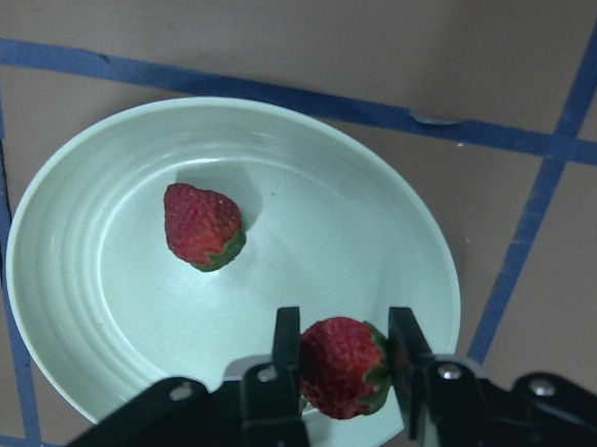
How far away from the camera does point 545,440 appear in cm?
9.7

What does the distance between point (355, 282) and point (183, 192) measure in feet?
0.286

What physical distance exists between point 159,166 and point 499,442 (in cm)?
16.1

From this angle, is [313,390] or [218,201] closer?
[313,390]

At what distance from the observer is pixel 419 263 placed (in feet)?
0.678

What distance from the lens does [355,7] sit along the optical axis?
17.7 cm

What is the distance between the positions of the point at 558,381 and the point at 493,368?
0.153 metres

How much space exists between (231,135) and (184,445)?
0.388 feet

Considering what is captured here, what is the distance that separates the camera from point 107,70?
0.194 meters

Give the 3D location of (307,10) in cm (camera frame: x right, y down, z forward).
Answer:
(0.3, -7.9, 17.8)

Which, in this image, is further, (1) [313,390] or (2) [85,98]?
(2) [85,98]

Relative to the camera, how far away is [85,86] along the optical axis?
19.7cm

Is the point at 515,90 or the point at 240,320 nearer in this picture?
the point at 515,90

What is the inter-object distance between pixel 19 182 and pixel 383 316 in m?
0.177

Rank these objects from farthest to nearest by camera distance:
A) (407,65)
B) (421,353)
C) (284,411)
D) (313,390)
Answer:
(407,65) > (313,390) > (421,353) > (284,411)

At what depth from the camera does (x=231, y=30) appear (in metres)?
0.183

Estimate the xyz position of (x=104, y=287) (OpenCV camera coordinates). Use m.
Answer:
(-0.092, 0.031, 0.232)

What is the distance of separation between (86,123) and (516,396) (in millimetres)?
187

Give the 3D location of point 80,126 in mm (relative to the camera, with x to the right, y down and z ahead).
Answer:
(-92, -41, 205)

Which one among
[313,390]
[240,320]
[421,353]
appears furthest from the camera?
[240,320]

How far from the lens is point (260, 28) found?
182 mm

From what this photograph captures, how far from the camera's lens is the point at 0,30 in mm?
190

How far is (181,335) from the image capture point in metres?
0.244
